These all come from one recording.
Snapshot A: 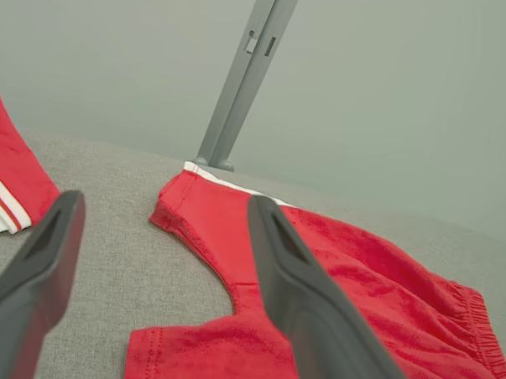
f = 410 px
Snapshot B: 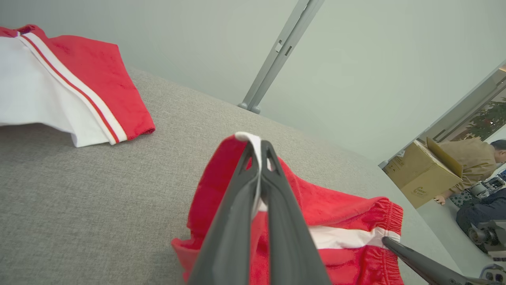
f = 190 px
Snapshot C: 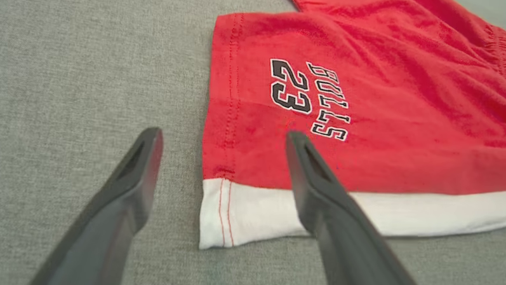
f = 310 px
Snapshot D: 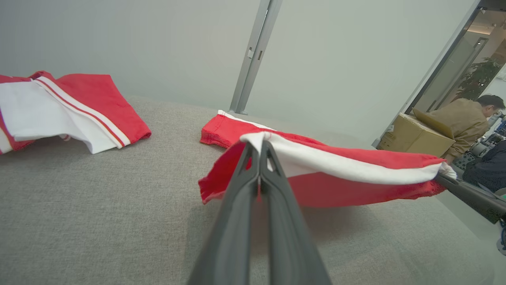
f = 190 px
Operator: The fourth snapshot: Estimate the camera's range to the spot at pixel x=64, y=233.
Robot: Looking through the camera, the spot at pixel x=64, y=233 is about 149 mm away.
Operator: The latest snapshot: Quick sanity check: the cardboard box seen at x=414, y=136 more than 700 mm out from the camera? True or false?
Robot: True.
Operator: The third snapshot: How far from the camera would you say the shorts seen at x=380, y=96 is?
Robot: Relative to the camera, the shorts seen at x=380, y=96 sits at a depth of 222 mm.
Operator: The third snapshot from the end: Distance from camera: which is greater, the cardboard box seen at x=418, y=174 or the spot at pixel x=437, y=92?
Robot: From the camera's viewpoint, the farther of the cardboard box seen at x=418, y=174 and the spot at pixel x=437, y=92 is the cardboard box seen at x=418, y=174.
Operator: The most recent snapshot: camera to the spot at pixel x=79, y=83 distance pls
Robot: The spot at pixel x=79, y=83 sits 261 mm from the camera.
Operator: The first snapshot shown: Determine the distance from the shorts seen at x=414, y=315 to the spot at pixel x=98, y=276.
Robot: Straight-line distance, the shorts seen at x=414, y=315 to the spot at pixel x=98, y=276: 240 mm.
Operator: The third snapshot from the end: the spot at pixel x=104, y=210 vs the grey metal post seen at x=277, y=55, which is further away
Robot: Depth comparison of the spot at pixel x=104, y=210 and the grey metal post seen at x=277, y=55: the farther is the grey metal post seen at x=277, y=55.
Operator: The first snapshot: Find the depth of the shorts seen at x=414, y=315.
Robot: Along the camera's viewing axis, the shorts seen at x=414, y=315 is 337 mm out.
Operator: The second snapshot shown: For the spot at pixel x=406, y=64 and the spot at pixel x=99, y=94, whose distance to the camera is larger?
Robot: Seen from the camera, of the spot at pixel x=406, y=64 and the spot at pixel x=99, y=94 the further one is the spot at pixel x=406, y=64.
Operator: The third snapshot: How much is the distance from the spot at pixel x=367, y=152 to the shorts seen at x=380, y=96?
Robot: Going straight from the spot at pixel x=367, y=152 to the shorts seen at x=380, y=96 covers 52 mm.
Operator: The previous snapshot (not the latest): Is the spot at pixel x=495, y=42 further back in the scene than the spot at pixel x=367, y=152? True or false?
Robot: True.
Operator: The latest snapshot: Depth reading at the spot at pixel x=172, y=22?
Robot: From where the picture was taken, the spot at pixel x=172, y=22 is about 542 mm away.
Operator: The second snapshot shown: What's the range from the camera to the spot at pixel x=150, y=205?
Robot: Along the camera's viewing axis, the spot at pixel x=150, y=205 is 168 mm out.
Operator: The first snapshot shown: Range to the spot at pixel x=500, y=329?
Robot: The depth of the spot at pixel x=500, y=329 is 418 mm.
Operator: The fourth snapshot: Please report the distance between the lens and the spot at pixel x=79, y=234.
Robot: The distance between the lens and the spot at pixel x=79, y=234 is 153 mm.
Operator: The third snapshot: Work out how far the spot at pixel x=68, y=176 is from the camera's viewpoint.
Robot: The camera sees the spot at pixel x=68, y=176 at a depth of 122 mm.
